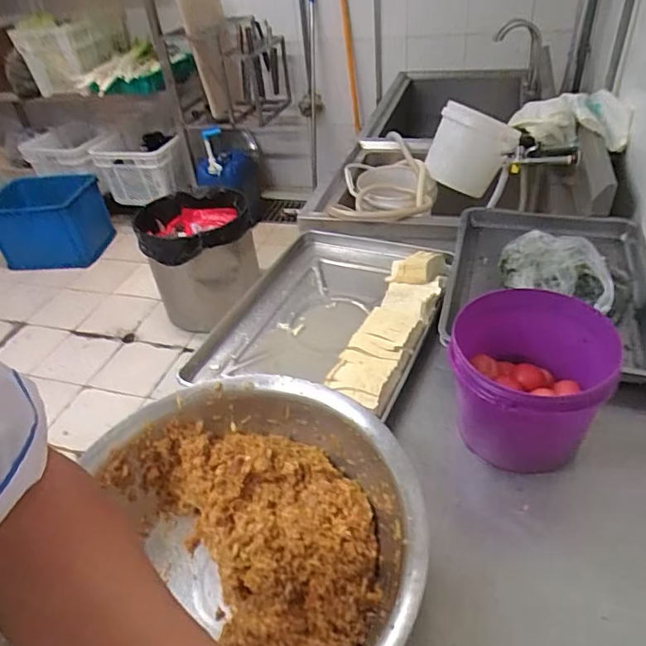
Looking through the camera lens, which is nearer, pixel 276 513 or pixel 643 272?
pixel 276 513

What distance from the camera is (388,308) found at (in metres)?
1.06

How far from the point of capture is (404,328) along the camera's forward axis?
1.01m

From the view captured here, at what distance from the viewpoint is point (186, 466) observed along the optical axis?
764mm

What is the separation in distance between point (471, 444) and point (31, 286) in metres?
2.35

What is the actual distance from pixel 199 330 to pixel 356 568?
1.65 m

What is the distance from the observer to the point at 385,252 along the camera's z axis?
4.110ft

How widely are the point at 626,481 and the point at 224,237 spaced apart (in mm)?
1523

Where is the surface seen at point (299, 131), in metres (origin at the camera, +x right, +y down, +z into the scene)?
(-0.120, -0.974, 2.622)

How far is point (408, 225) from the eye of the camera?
1.33 m

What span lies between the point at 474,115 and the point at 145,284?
5.295 feet

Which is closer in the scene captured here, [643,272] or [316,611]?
[316,611]

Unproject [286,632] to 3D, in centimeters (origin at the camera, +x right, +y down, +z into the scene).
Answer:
(-4.2, 35.8, 59.7)

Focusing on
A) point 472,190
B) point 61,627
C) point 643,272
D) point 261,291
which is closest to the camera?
point 61,627

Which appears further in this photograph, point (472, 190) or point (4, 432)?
point (472, 190)

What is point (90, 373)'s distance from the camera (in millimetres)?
2137

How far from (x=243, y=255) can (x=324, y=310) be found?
3.407 feet

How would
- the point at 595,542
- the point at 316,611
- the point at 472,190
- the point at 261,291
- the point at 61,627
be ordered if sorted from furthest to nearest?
1. the point at 472,190
2. the point at 261,291
3. the point at 595,542
4. the point at 316,611
5. the point at 61,627

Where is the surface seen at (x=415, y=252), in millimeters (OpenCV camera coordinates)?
(216, -166, 1209)

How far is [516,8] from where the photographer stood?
1816 millimetres

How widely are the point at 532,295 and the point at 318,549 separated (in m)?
0.49

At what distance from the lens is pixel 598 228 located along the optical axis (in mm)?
1142

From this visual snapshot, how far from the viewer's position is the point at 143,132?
2.67 meters
